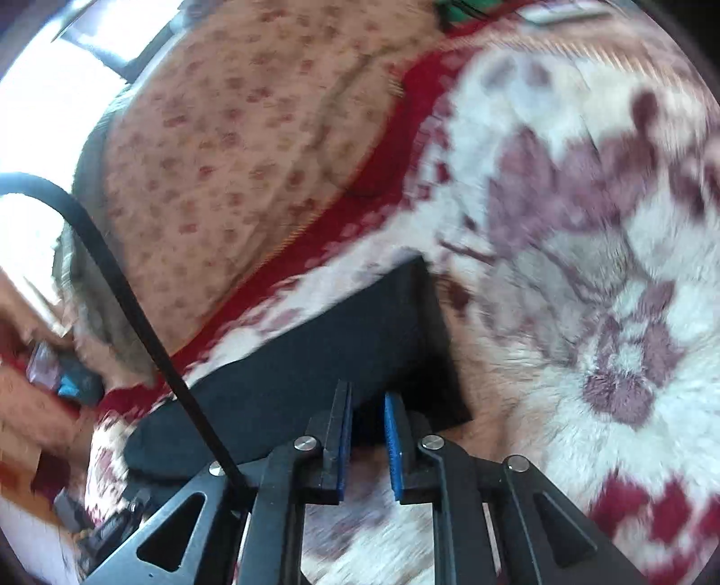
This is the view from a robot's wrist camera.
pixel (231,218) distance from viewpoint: 16.0 inches
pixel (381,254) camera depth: 10.2 inches
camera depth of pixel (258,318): 13.5 inches
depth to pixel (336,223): 14.3 inches
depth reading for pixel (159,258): 18.5 inches
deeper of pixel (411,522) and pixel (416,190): Pixel (416,190)
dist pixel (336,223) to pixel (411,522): 13.7 inches
